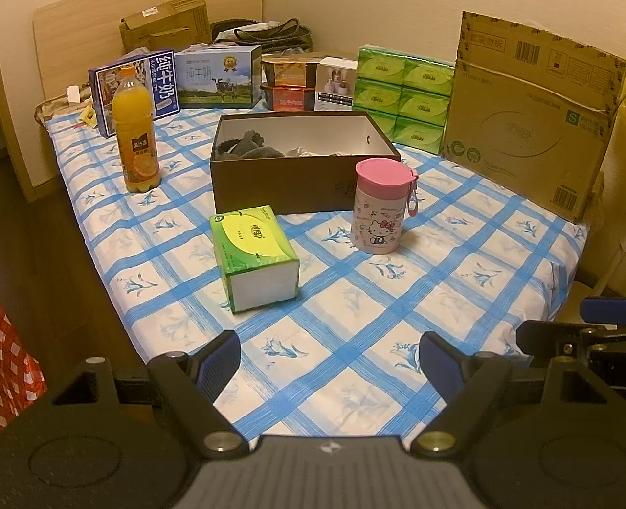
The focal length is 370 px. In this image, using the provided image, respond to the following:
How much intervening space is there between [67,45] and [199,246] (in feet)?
4.998

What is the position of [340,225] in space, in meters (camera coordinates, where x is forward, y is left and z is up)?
(0.662, -0.049, 0.052)

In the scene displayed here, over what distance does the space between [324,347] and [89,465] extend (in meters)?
0.427

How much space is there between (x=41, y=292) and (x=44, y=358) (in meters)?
0.329

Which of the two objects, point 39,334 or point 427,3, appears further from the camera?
point 427,3

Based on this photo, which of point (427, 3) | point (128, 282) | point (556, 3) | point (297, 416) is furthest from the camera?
point (427, 3)

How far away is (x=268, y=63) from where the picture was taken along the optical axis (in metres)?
1.035

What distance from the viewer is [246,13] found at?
181.7 centimetres

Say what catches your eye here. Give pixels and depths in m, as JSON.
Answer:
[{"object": "pink-lidded cup", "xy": [382, 211], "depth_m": 0.555}, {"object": "open brown box", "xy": [299, 180], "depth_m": 0.635}, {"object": "orange juice bottle", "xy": [135, 131], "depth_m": 0.658}, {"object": "green tissue pack", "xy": [255, 256], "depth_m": 0.470}, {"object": "large cardboard box", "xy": [531, 118], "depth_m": 0.662}, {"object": "blue-checked table", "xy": [390, 309], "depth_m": 0.515}]

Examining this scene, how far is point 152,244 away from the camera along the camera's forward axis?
1.980 feet

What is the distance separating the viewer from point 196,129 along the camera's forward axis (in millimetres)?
1000

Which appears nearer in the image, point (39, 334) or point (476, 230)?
point (476, 230)

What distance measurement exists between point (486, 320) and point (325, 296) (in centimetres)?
24.5

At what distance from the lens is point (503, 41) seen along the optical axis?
624 mm

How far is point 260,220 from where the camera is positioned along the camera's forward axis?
52.5cm

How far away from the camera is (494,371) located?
82 millimetres

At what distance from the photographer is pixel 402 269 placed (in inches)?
22.75

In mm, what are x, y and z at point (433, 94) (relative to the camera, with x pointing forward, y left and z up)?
(840, -306, 412)
